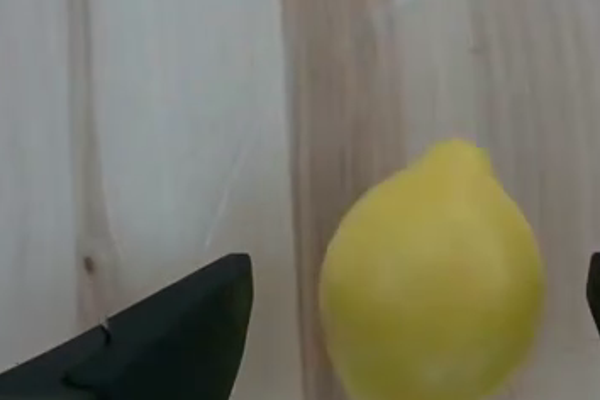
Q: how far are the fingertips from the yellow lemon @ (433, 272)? approx. 0.4 inches
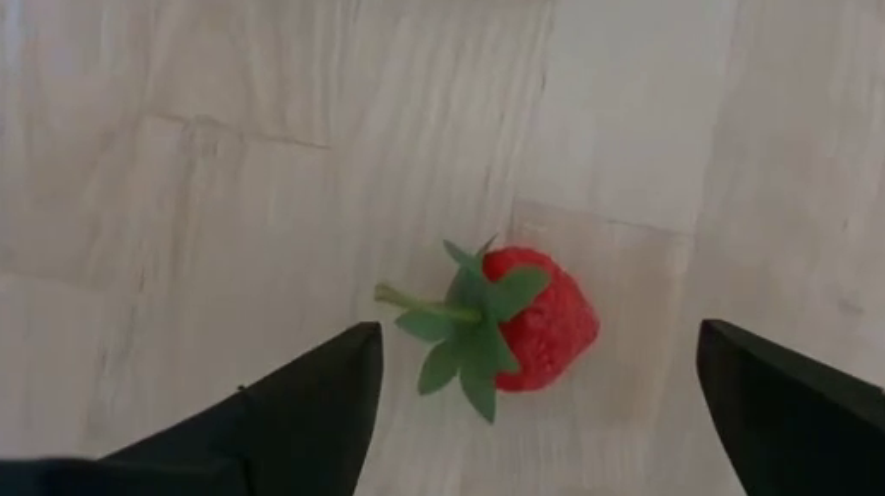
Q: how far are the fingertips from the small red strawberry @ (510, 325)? approx. 0.3 inches
